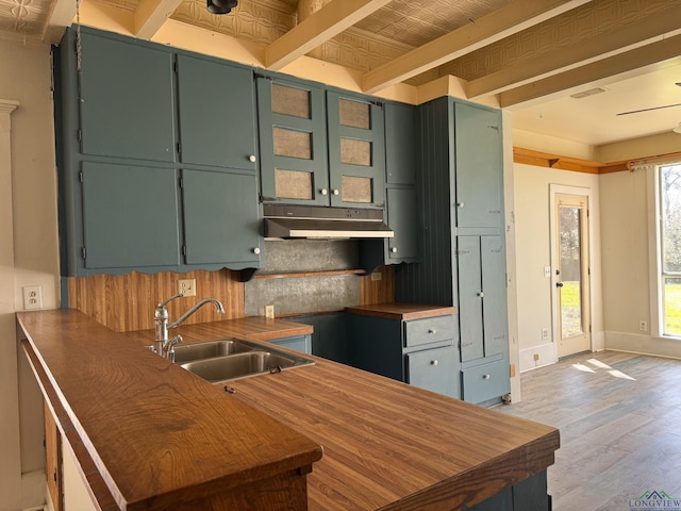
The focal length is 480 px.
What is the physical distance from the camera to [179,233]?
272cm

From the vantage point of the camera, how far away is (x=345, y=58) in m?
3.82

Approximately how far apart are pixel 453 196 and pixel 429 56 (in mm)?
1063

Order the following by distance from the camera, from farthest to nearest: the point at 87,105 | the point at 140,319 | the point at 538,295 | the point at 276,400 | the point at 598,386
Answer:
the point at 538,295, the point at 598,386, the point at 140,319, the point at 87,105, the point at 276,400

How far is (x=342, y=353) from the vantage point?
3.81 metres

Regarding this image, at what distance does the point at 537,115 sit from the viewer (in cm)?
513

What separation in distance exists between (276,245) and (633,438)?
294cm

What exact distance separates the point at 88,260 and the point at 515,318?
3.44m

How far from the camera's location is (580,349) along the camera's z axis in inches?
250

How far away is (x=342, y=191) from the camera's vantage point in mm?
3441

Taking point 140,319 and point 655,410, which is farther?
point 655,410

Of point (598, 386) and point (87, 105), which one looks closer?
point (87, 105)

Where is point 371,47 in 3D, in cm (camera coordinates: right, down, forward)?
(26, -171, 396)

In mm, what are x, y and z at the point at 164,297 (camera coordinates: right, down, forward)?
(-1079, 257, 2953)

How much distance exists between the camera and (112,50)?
2512 millimetres

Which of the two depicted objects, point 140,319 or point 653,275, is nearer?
point 140,319

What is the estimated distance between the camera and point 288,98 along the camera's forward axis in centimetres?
320

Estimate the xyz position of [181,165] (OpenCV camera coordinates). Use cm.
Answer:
(-90, -51, 272)

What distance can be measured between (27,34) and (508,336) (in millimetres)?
3972

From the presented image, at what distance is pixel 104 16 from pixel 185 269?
4.54ft

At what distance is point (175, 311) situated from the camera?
2.99 meters

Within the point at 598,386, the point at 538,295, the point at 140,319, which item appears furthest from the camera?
the point at 538,295

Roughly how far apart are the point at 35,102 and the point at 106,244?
90cm
